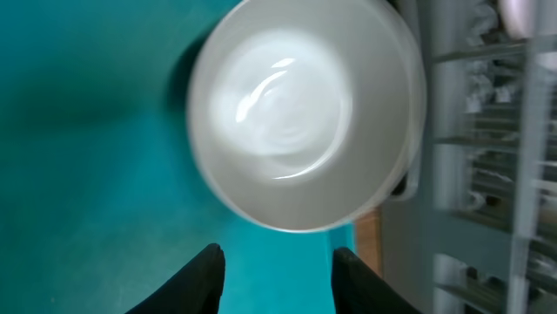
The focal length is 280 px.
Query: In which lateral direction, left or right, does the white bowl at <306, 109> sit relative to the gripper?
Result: Right.
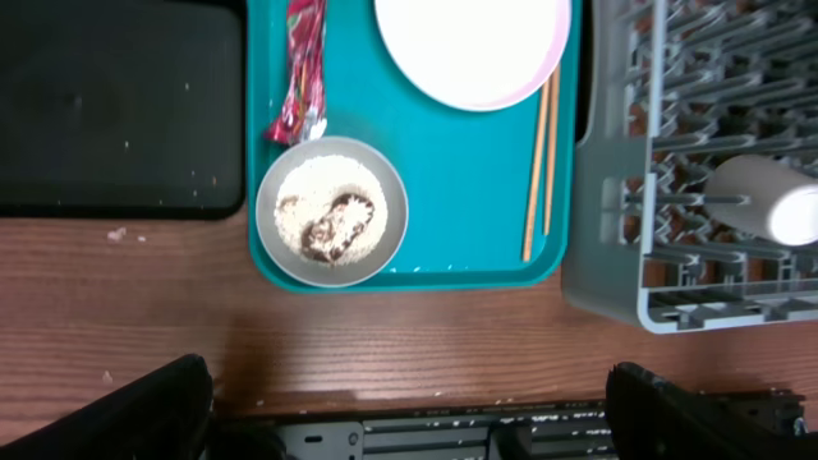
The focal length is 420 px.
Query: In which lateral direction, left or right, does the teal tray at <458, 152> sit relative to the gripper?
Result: Right.
